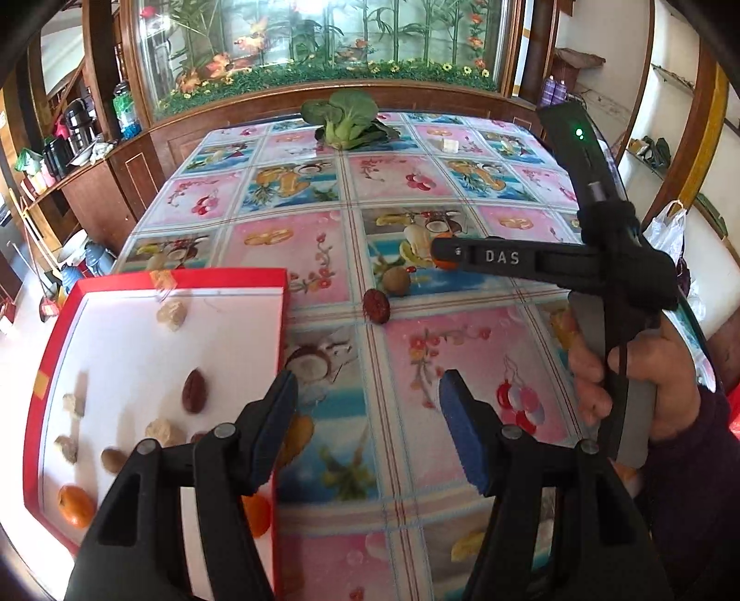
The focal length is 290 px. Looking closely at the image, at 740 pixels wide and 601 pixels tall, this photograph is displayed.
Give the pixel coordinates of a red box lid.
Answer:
(55, 351)

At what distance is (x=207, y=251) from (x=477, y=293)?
0.896 feet

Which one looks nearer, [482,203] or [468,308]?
[468,308]

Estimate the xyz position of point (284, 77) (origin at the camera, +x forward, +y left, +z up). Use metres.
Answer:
(0.911, 0.361, 0.995)

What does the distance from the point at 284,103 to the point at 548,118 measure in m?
1.233

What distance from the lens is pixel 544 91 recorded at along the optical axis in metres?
0.960

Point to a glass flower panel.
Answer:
(323, 41)

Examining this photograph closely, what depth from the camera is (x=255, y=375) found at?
183 millimetres

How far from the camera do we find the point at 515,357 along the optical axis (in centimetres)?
20.0

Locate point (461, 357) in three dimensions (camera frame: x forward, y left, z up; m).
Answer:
(0.200, -0.070, -0.039)

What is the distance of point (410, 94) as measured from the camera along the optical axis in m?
1.020

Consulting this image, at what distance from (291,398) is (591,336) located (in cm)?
15.8

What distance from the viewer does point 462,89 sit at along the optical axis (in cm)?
102.0

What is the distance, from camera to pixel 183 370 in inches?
7.00

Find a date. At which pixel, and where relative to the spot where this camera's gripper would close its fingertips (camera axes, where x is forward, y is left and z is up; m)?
(376, 306), offset (0.081, -0.007, 0.034)

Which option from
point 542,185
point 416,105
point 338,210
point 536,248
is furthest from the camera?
point 416,105

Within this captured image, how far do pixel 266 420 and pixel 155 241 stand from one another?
319 mm

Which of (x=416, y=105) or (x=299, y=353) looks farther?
(x=416, y=105)

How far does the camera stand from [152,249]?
0.262 metres

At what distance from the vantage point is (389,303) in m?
0.214
